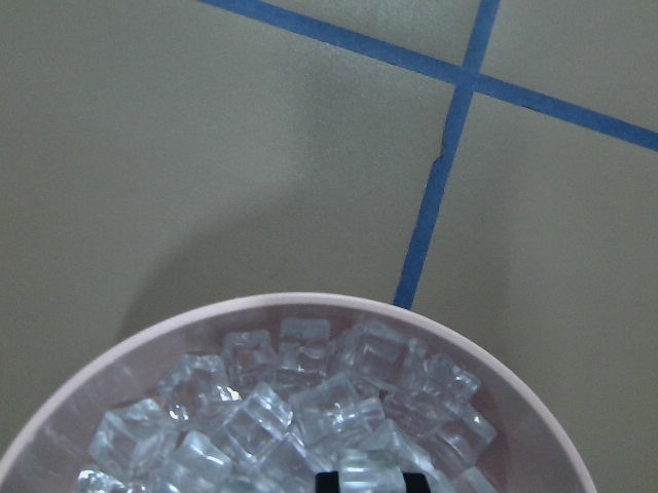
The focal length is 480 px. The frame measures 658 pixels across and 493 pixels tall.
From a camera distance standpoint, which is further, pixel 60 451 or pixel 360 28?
pixel 360 28

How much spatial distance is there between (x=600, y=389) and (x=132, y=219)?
259 mm

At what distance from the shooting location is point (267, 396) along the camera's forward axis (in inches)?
7.45

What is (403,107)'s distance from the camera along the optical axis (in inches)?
9.78

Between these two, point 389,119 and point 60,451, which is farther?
point 389,119

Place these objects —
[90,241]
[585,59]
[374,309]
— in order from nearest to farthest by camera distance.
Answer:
1. [374,309]
2. [90,241]
3. [585,59]

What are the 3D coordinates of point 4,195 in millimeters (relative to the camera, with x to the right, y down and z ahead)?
(-160, -24, 233)

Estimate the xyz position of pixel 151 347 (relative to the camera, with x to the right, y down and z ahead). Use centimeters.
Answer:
(-5.7, 3.3, 15.3)

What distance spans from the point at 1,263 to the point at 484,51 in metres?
0.268

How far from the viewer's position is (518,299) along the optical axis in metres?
0.250

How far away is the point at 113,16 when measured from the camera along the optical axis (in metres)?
0.239

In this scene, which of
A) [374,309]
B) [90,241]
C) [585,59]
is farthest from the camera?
[585,59]

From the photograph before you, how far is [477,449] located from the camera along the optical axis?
19.4cm

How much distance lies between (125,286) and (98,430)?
76 mm

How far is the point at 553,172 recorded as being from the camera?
25.3 centimetres

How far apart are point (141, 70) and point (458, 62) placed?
163 mm

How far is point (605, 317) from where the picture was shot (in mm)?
253

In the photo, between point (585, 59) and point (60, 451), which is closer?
point (60, 451)

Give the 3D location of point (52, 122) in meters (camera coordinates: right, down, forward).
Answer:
(-0.138, -0.061, 0.236)

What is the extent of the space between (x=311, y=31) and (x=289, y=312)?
0.154 m

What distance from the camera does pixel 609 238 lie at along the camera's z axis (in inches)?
10.02

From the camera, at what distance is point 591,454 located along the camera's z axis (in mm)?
250

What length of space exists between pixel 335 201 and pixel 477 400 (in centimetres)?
11.7
